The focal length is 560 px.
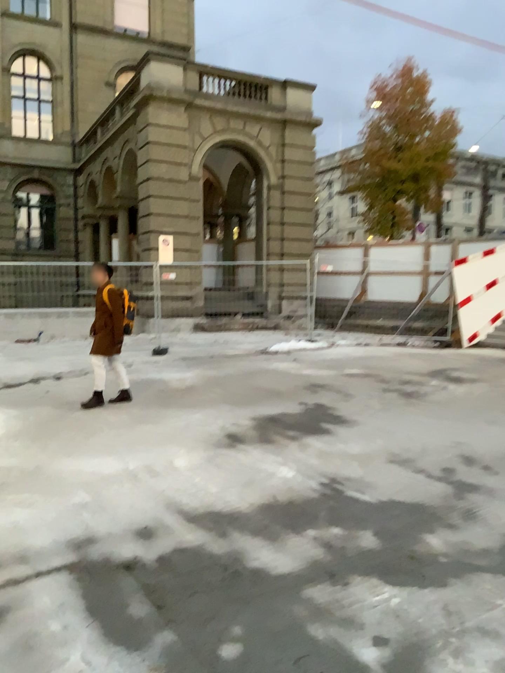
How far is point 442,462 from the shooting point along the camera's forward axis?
4449 mm

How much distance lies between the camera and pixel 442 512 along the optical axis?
355 cm

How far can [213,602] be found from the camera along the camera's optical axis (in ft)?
8.46

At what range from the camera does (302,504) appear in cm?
373

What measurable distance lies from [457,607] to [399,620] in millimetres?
297

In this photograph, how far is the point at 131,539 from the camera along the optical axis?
325cm

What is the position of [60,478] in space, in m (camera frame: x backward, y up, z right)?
(-4.27, -1.14, -1.46)

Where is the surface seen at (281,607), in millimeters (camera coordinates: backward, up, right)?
(-2531, -1260, 136)

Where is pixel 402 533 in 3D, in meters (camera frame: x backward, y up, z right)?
(-3.27, -1.20, 0.88)

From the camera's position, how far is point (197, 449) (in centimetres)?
497

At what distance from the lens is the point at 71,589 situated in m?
2.72

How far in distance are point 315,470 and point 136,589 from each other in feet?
6.57

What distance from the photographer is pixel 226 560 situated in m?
2.97

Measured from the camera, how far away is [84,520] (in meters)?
3.51
